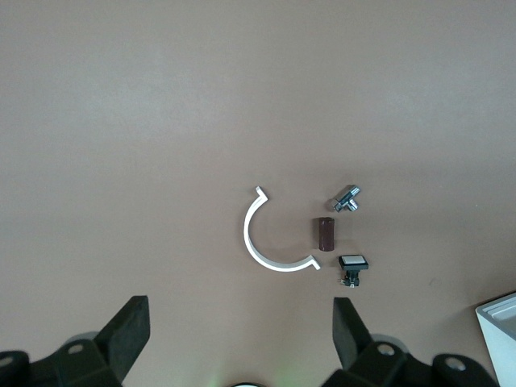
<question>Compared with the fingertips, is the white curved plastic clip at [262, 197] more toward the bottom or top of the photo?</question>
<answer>Top.</answer>
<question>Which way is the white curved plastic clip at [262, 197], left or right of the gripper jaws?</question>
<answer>Right.</answer>
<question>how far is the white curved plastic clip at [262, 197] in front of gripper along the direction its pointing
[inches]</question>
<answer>16.8 inches.</answer>
